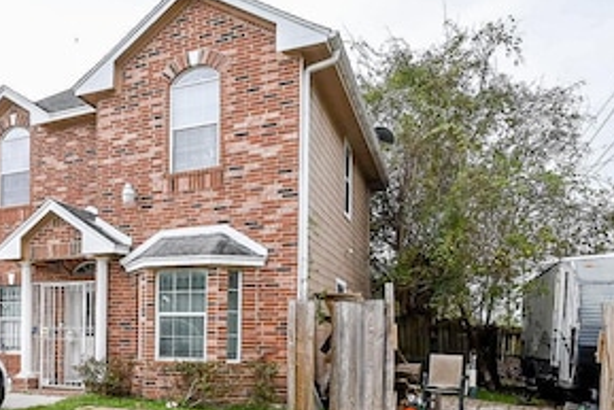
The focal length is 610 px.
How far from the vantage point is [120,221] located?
10.8 m

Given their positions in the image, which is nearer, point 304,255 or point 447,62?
point 304,255

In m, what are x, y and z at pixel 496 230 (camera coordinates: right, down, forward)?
(4.08, 0.64, 15.10)

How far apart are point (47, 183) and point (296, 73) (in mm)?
5650

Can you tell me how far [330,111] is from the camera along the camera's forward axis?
1205 cm

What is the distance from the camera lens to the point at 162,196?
10653 mm

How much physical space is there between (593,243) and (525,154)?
2931 millimetres

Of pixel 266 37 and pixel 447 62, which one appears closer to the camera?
pixel 266 37

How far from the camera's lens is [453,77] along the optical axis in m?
16.6

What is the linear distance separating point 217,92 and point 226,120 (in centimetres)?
58

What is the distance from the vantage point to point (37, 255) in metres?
10.7

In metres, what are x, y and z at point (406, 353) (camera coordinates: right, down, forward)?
(2.54, 4.00, 16.94)

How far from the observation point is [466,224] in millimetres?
14642

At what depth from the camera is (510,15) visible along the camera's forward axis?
1755 cm

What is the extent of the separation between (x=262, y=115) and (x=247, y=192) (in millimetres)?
1275

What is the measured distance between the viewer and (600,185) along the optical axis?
59.1 ft

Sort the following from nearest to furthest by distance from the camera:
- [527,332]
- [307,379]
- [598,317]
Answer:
[307,379] < [598,317] < [527,332]

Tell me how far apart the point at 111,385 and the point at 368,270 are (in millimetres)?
8328

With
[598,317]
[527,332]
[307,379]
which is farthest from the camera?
[527,332]

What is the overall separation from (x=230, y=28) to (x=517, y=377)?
12402 millimetres

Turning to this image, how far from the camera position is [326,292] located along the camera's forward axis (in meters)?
11.2

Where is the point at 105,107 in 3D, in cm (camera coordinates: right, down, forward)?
(-383, -188, 1125)

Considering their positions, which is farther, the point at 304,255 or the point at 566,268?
the point at 566,268
